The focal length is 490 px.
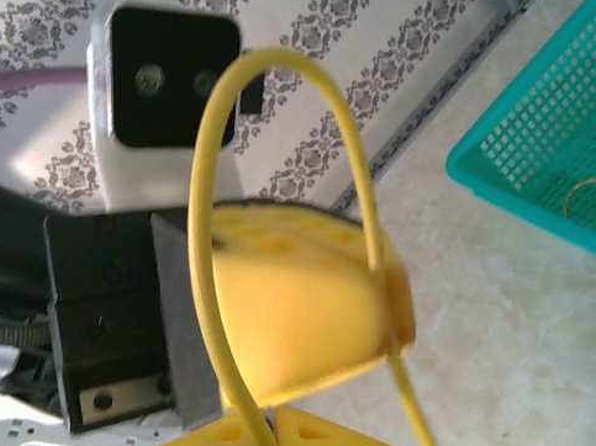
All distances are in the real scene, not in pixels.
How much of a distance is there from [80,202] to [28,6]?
9.55 inches

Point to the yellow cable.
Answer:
(205, 198)

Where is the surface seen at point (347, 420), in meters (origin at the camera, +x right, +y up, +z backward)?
(0.058, -0.232, -0.560)

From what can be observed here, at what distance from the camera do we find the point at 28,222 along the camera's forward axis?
196 millimetres

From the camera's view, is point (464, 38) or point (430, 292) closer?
point (430, 292)

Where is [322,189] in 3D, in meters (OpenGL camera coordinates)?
(0.039, 0.055, -0.814)

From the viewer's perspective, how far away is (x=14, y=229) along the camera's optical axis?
0.19 metres

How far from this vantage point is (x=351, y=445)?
7.4cm

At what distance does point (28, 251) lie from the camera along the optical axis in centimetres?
19.2

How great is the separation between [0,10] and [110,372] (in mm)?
549

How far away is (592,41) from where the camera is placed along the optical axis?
0.54m

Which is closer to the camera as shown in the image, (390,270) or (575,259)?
(390,270)

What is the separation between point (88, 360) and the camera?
0.442 ft

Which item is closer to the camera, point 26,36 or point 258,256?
point 258,256

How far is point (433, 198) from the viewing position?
2.187 ft

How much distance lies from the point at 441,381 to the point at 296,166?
39.6 cm

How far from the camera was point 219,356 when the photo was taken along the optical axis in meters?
0.07

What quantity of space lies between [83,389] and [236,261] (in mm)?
78
